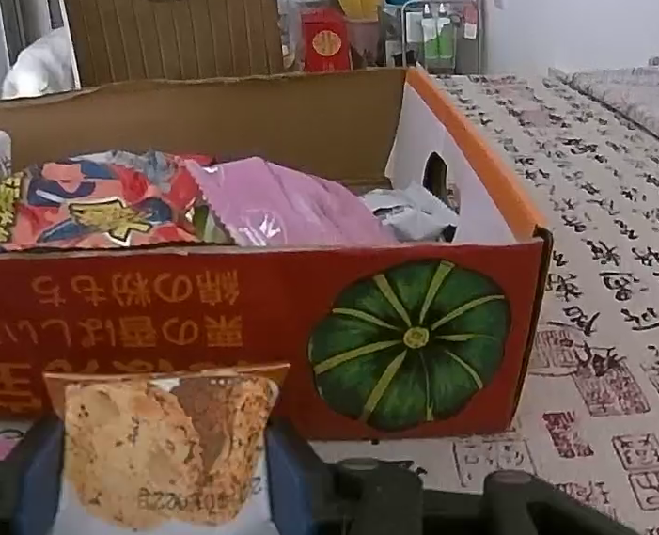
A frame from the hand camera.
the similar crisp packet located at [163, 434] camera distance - 0.132 m
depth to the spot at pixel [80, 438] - 0.126 m
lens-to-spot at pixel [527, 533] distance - 0.080 m
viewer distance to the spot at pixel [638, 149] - 0.482 m
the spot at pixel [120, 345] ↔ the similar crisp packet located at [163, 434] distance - 0.069 m
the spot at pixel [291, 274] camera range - 0.185 m
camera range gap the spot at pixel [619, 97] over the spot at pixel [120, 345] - 0.389 m
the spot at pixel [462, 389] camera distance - 0.209 m
